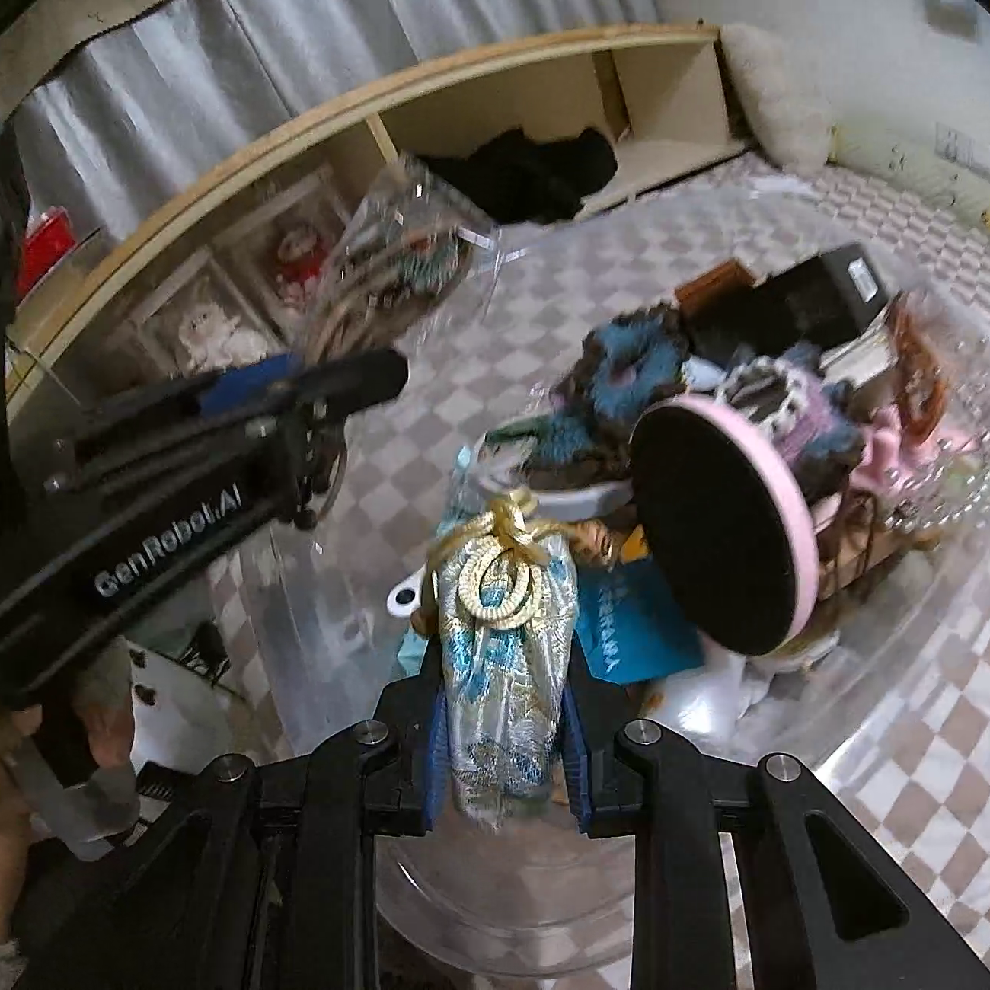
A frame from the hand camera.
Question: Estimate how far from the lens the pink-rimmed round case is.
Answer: 14.0 cm

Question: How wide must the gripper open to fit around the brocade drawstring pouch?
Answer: 2.8 cm

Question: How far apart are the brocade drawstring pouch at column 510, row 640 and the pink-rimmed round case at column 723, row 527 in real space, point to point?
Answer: 8.3 cm

